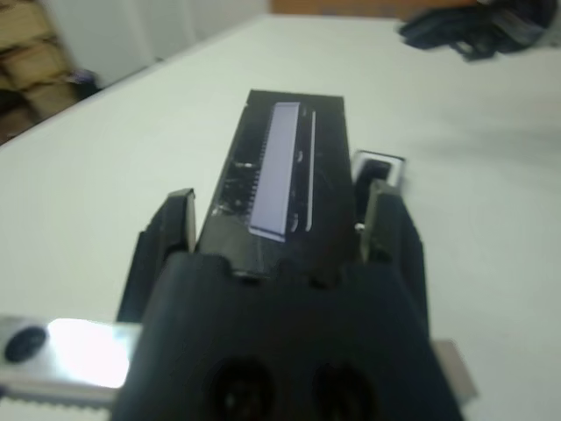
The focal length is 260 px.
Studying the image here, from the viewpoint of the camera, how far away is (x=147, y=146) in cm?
37.8

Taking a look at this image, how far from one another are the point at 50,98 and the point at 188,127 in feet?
7.084

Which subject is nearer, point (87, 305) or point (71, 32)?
point (87, 305)

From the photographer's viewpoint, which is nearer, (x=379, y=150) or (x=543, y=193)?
(x=543, y=193)

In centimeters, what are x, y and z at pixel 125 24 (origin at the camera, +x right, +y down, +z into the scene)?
(-102.3, -134.9, 183.5)

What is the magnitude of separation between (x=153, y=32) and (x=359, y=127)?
225.5cm

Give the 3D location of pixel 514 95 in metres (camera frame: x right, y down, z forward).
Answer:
(0.357, -0.170, 0.363)

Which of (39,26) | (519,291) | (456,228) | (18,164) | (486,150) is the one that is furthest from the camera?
(39,26)

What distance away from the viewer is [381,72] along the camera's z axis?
0.468m

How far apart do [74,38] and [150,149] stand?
2144 mm

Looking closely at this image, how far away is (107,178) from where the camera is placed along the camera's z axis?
335mm

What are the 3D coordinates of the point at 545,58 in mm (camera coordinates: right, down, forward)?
(520, -288, 451)

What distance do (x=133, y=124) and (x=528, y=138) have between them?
1.802 ft

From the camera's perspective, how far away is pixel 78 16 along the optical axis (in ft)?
5.548

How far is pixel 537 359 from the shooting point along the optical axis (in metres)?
0.150

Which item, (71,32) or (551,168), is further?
(71,32)

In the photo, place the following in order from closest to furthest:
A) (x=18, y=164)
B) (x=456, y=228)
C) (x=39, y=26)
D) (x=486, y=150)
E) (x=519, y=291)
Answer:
(x=519, y=291), (x=456, y=228), (x=486, y=150), (x=18, y=164), (x=39, y=26)

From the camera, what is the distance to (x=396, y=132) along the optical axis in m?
0.335

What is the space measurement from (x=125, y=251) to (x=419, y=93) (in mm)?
456

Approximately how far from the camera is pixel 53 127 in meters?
0.461

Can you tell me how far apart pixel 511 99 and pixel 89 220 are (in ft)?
1.873

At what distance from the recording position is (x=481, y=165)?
0.890 feet

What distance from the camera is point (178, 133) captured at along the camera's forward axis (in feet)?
1.295
